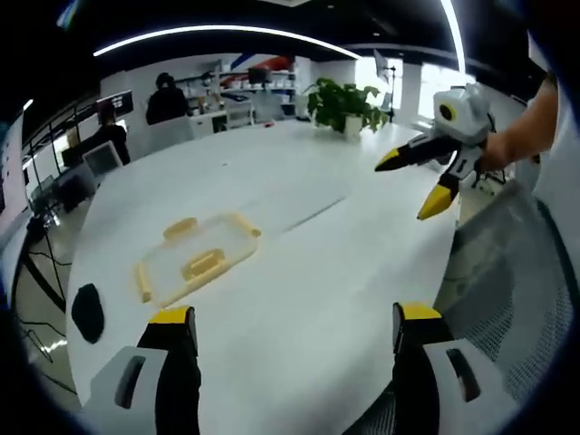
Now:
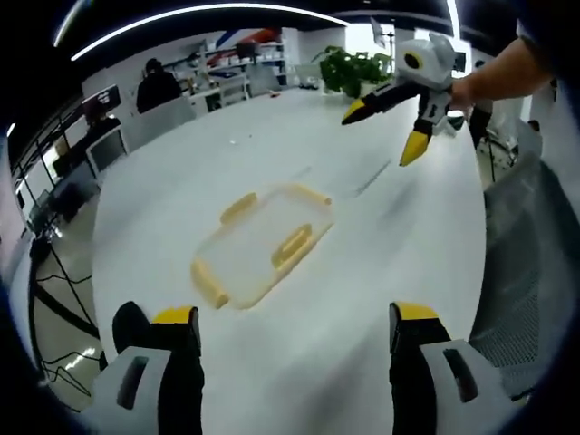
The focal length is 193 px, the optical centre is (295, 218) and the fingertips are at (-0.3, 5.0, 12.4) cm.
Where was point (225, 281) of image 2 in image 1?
[154, 283]
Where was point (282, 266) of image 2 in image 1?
[192, 281]
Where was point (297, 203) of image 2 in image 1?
[231, 231]
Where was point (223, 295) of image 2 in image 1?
[147, 293]
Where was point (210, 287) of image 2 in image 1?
[141, 285]
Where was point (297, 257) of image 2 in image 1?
[209, 276]
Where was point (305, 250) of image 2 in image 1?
[218, 272]
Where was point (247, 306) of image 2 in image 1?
[163, 306]
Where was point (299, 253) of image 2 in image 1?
[211, 273]
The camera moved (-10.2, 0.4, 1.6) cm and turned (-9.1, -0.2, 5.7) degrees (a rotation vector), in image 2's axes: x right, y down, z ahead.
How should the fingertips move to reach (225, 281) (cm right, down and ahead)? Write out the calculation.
Match in image 1: (154, 283)
Lens distortion: too large to triangulate
Depth by eye ≈ 19.8 cm
Right of the camera ≈ -7.7 cm
Down from the camera ≈ 7.1 cm
Offset = (right, down, depth) - fingertips = (-7.7, 7.1, 19.8) - (-0.3, 5.0, 12.4) = (-7.4, 2.1, 7.4) cm
Between the fingers? no
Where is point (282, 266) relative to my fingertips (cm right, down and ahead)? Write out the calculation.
Match in image 1: (192, 281)
Lens distortion: too large to triangulate
Depth by eye ≈ 19.3 cm
Right of the camera ≈ -1.3 cm
Down from the camera ≈ 5.0 cm
Offset = (right, down, depth) - fingertips = (-1.3, 5.0, 19.3) - (-0.3, 5.0, 12.4) = (-1.0, 0.0, 6.9) cm
Between the fingers? no
